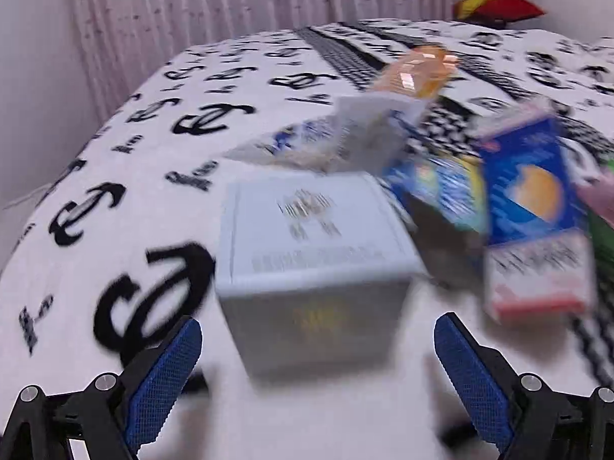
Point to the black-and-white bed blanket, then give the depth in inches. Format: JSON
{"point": [80, 221], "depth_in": 9.4}

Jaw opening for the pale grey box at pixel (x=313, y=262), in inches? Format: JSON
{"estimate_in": 2.5}

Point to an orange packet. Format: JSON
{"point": [416, 73]}

